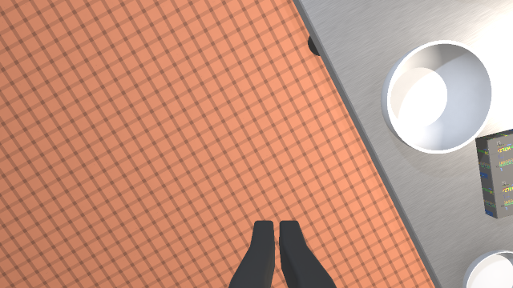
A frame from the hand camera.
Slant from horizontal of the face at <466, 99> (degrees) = 56
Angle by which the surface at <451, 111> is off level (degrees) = 43
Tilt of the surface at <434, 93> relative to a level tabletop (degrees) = 0
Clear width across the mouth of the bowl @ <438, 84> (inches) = 5.2
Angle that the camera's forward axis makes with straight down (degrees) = 9
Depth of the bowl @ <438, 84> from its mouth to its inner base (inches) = 2.0
